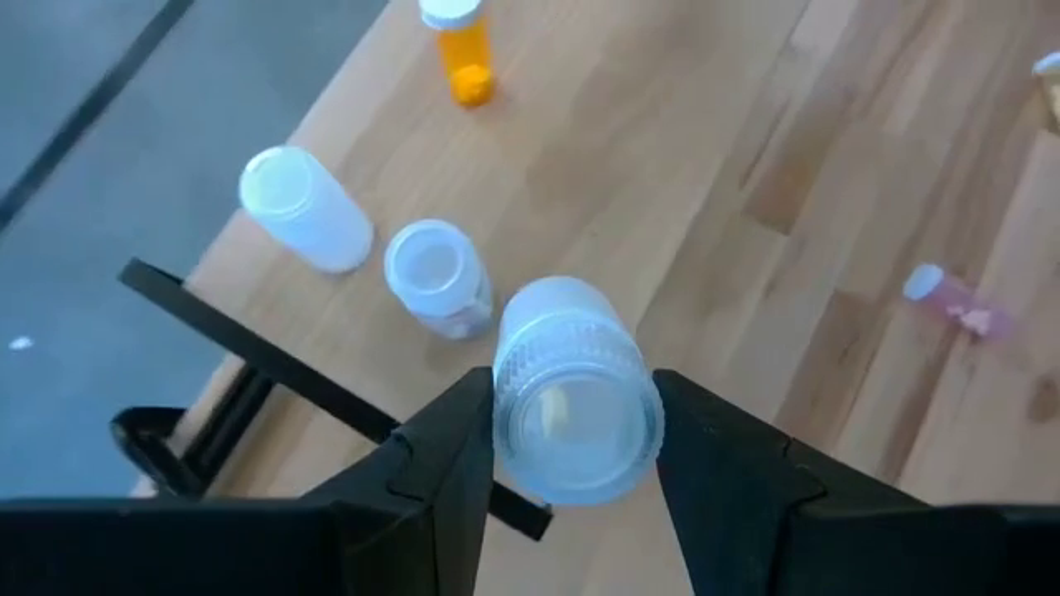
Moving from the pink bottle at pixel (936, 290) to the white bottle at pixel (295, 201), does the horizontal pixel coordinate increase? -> no
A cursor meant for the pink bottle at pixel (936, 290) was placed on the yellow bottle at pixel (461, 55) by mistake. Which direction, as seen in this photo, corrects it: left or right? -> right
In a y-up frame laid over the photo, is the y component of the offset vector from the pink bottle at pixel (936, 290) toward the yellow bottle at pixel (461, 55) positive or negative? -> positive
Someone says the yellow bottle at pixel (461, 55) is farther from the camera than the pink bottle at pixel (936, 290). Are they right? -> no
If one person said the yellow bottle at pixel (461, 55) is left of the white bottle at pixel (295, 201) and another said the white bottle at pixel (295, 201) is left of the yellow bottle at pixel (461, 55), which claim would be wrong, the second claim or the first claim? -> the first claim
